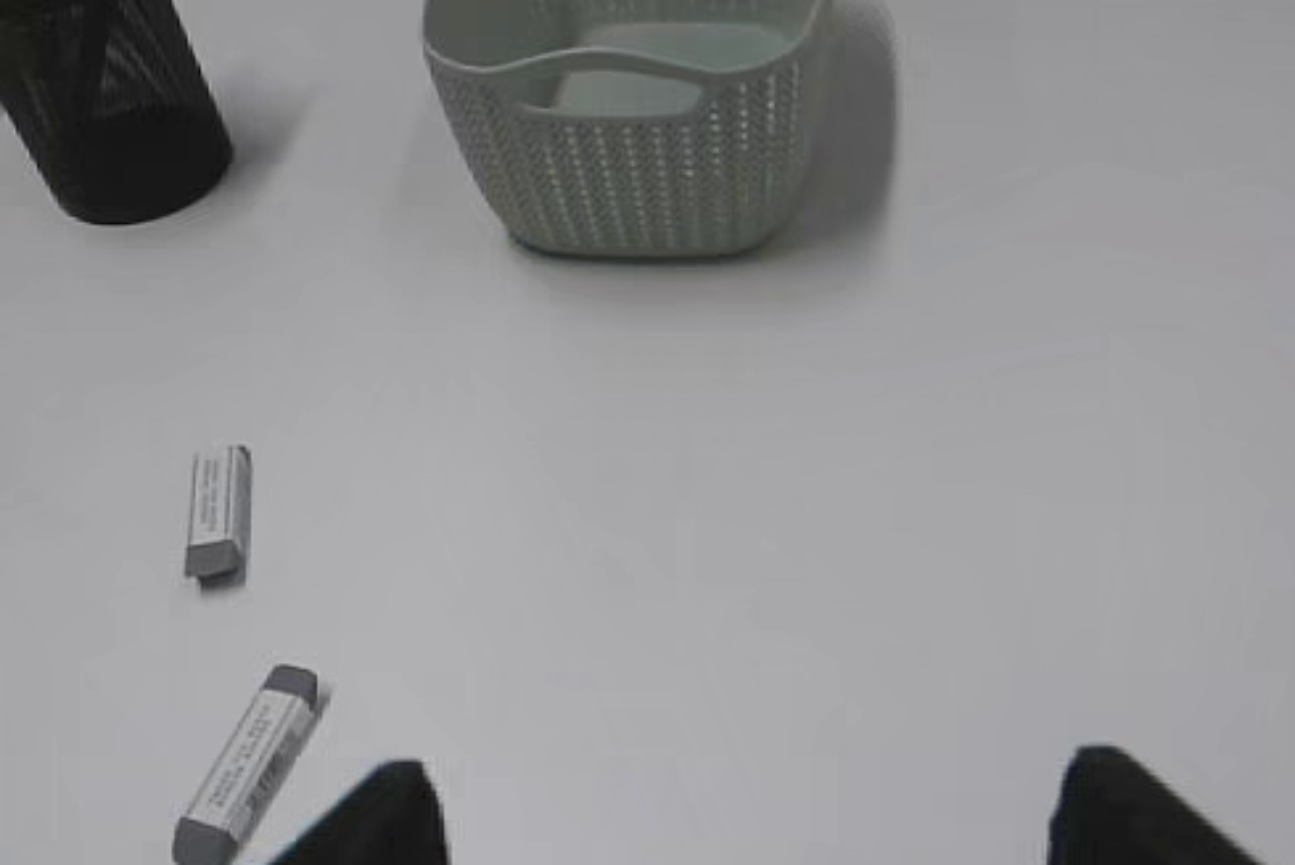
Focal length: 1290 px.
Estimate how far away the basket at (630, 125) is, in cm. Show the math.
Physical span: about 13.4 cm
Opposite edges: (453, 126), (812, 126)
Span in the image = 812 - 453 = 359 px
Depth = focal length * physical span / span in the image = 1290 * 13.4 / 359 = 48.2 cm
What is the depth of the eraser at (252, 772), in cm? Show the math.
Physical span: about 1.9 cm
Opposite edges: (222, 754), (276, 787)
Span in the image = sqrt((276 - 222)^2 + (787 - 754)^2) = 63 px
Depth = focal length * physical span / span in the image = 1290 * 1.9 / 63 = 38.9 cm
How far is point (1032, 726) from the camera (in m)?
0.38
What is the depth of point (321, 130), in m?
0.59
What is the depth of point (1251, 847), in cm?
35.6
